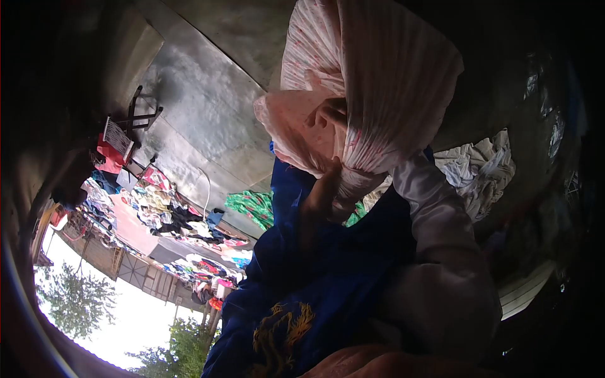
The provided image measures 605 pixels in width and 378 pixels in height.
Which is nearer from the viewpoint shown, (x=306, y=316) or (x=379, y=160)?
(x=306, y=316)

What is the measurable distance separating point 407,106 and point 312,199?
0.284 metres

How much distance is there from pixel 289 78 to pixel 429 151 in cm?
71.4

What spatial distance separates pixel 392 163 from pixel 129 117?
1.445 meters

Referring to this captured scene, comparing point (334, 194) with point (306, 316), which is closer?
point (306, 316)

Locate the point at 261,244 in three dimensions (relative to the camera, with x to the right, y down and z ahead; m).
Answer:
(-0.085, 0.151, 0.423)

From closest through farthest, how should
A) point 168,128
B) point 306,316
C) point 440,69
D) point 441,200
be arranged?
point 306,316 → point 441,200 → point 440,69 → point 168,128

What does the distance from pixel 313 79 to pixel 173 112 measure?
95.5 centimetres

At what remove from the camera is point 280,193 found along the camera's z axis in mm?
729

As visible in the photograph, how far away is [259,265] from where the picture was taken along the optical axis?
389 mm

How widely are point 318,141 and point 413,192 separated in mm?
254

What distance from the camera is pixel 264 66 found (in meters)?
0.784

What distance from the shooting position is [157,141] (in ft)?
3.774

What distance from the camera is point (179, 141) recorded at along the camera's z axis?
115.1cm

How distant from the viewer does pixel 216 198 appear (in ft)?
5.180

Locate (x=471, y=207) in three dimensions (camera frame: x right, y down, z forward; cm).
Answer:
(132.0, 21.5, 102.4)

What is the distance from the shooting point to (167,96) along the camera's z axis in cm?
88.4

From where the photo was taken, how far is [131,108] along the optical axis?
2.766ft

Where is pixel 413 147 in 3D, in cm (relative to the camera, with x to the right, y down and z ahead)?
(22.7, -6.4, 33.1)

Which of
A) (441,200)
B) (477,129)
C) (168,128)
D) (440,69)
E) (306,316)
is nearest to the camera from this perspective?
(306,316)

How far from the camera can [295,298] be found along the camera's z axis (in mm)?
289

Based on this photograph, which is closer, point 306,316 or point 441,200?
point 306,316

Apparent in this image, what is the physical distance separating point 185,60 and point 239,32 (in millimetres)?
329
